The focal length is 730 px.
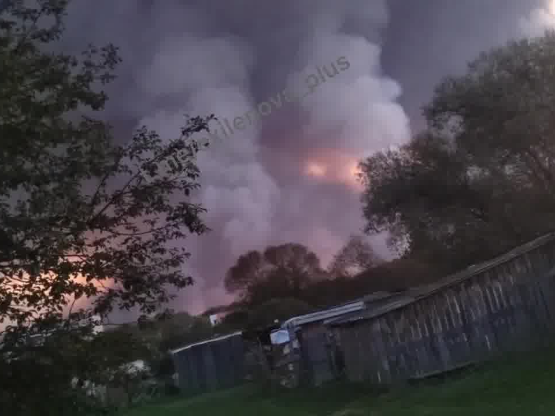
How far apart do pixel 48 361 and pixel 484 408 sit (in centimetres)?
1137

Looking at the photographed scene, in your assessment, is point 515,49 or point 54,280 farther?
point 515,49

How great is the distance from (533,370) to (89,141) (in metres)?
14.9

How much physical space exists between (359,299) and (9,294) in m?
31.2

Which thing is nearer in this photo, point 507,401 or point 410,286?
point 507,401

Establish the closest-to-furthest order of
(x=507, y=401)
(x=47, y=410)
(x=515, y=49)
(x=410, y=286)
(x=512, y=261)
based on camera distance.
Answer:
(x=47, y=410) < (x=507, y=401) < (x=512, y=261) < (x=515, y=49) < (x=410, y=286)

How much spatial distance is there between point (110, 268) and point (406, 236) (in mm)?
40754

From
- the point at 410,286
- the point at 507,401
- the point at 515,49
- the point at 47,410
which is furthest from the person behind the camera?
the point at 410,286

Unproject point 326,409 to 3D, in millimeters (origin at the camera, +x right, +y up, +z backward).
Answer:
(1692, -6908, -24930)

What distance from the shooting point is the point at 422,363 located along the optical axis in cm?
2588

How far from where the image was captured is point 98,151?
1016cm

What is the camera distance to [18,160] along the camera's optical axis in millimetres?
9635

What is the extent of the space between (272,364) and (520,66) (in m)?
20.9

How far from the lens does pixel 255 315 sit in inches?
2215

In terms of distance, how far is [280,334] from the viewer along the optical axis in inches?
1531

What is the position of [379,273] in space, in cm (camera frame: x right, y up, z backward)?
(894, -575, -6376)

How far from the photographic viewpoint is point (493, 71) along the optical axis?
39.1m

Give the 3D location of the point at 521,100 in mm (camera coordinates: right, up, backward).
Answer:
(12448, 5478, -36963)

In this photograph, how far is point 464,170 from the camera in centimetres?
4468

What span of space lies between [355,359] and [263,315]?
25.1 m

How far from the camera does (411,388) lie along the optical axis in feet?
81.0

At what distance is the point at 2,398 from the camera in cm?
889

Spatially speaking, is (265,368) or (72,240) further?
(265,368)
